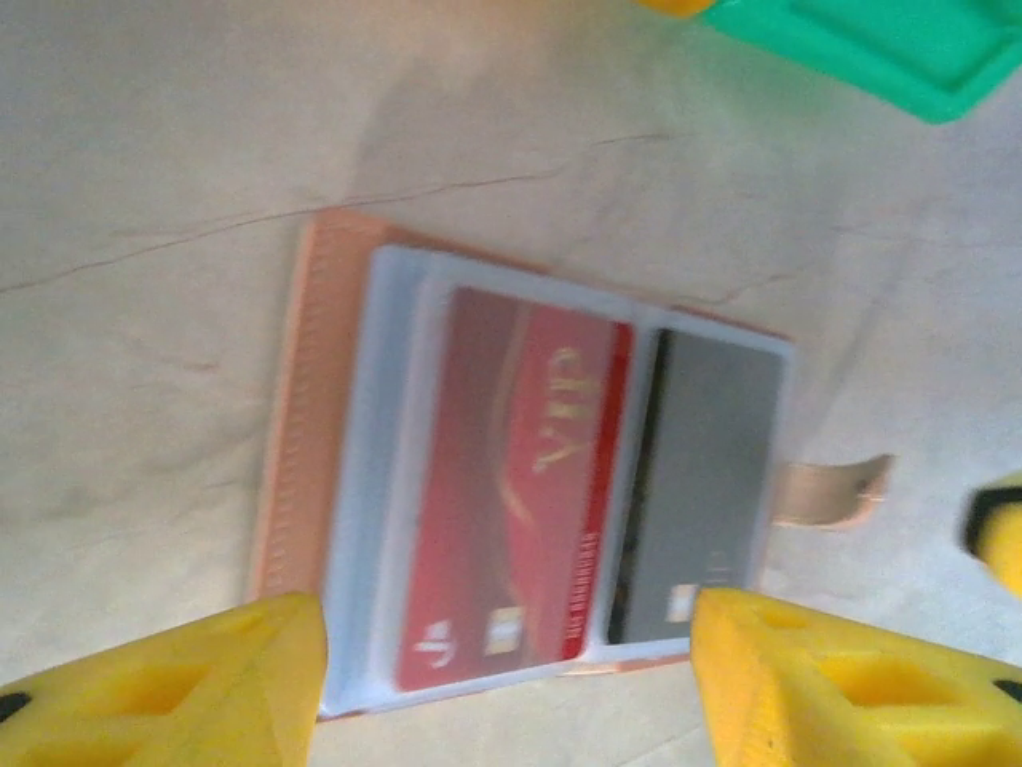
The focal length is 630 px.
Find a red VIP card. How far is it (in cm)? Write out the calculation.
Position in the image: (534, 374)
Opposite edges: (488, 674), (543, 306)
Apparent size = sqrt((543 - 488)^2 + (674 - 306)^2) = 372 px
Actual size: about 8.5 cm
Distance from the camera = focal length * actual size / apparent size = 630 * 8.5 / 372 = 14.4 cm
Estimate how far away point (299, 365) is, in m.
0.125
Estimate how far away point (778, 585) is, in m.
0.226
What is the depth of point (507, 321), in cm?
13.5
